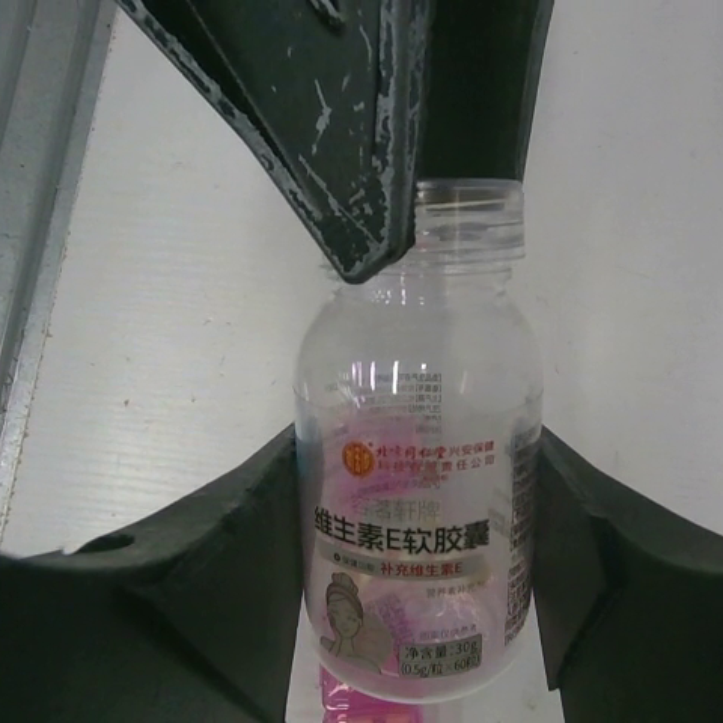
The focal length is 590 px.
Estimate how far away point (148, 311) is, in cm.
26.7
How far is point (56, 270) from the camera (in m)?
0.268
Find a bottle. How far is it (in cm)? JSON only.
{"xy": [417, 369], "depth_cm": 9.7}
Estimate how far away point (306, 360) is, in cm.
10.7
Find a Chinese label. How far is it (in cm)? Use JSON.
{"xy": [439, 658], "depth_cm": 10.9}
